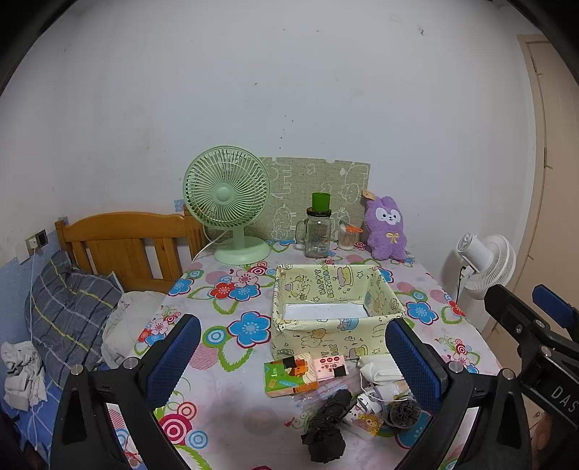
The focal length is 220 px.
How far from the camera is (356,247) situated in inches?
29.09

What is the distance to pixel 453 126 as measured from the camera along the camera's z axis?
1.948ft

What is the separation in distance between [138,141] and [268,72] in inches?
20.56

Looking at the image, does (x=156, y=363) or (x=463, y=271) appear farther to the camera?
(x=463, y=271)

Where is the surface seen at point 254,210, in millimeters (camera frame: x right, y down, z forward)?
(-91, -104, 542)

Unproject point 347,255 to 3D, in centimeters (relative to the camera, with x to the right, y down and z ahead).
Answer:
(17.3, 1.0, 67.9)

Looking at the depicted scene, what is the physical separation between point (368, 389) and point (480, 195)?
989 millimetres

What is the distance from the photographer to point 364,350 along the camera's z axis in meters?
0.313

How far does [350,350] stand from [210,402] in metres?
0.224

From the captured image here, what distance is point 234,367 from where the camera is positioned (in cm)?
31.4

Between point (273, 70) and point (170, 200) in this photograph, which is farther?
point (170, 200)

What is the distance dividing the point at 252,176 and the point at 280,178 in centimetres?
23.2

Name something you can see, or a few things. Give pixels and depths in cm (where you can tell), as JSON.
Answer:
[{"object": "counter", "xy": [232, 405], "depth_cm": 25.0}, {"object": "fabric box", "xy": [335, 311], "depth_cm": 42.7}, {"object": "small carton", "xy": [331, 366], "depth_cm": 29.7}, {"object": "desk fan", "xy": [228, 203], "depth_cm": 50.0}, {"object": "bed", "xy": [72, 311]}, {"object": "soft stuff", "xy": [347, 398], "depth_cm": 23.0}]

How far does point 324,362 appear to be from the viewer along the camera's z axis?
307 mm

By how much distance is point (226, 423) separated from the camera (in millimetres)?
223

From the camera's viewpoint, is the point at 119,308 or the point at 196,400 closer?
the point at 196,400

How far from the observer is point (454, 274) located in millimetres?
877

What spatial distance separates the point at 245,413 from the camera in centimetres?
24.0
